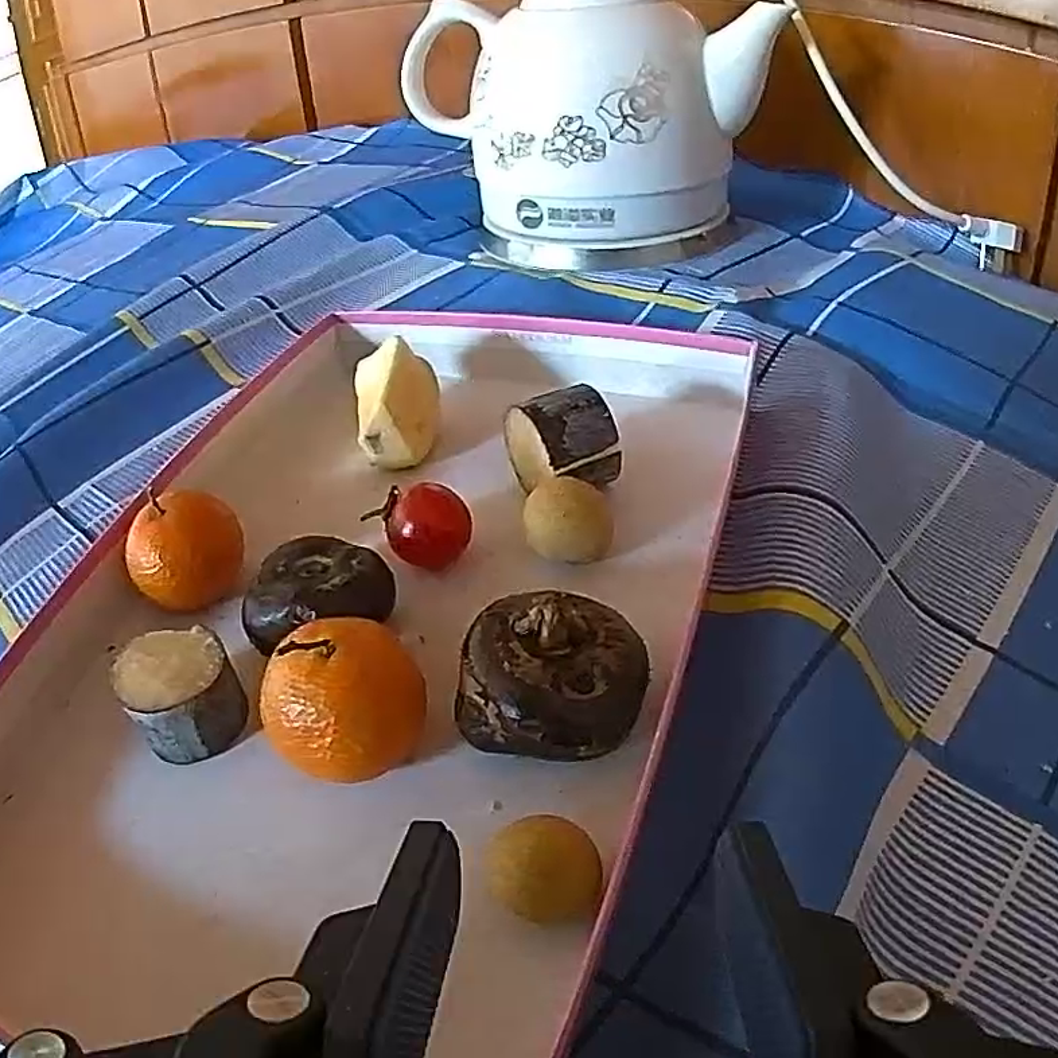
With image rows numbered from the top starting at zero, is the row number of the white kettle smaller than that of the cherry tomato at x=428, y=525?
yes
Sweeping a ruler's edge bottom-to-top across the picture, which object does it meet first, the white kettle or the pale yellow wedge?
the pale yellow wedge
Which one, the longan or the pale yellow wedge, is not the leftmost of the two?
the longan
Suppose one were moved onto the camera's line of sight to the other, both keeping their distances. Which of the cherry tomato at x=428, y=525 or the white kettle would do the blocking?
the cherry tomato
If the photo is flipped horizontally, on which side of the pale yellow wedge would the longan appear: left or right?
left
